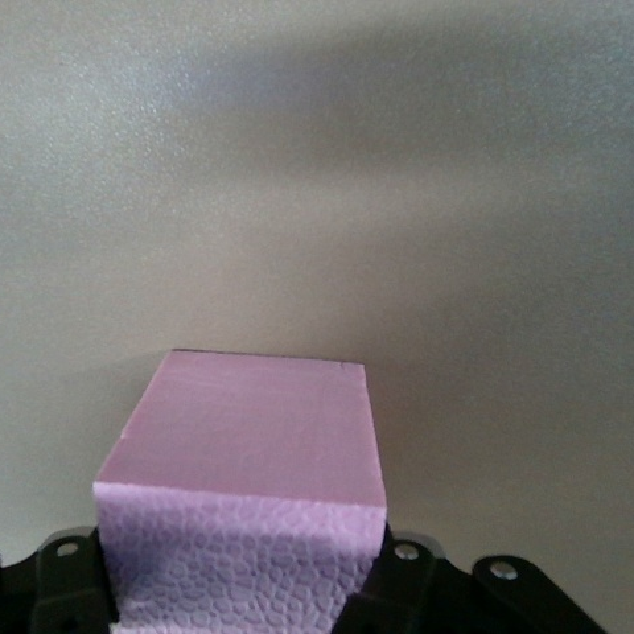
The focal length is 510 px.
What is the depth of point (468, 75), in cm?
12.6
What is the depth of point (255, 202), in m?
0.140
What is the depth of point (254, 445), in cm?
11.2
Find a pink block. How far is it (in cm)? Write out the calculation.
Pixel: (241, 495)
Edge pixels: (94, 492), (383, 492)
Apparent span = 383 - 94 = 289 px
Actual span ≈ 5.7 cm
Distance = focal length · actual span / apparent span = 510 · 5.7 / 289 = 10.1 cm
